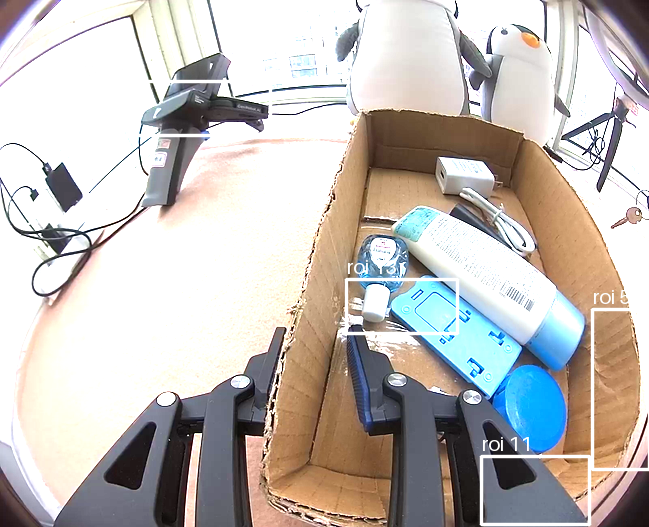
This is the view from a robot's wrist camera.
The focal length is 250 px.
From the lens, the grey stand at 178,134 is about 22.2 cm away.
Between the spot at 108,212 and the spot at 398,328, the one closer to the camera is the spot at 398,328.
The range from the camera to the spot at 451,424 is 6.2 cm.
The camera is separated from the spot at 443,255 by 13.2 cm.
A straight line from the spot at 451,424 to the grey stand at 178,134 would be 33.2 cm long.
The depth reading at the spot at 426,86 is 23.0 cm.
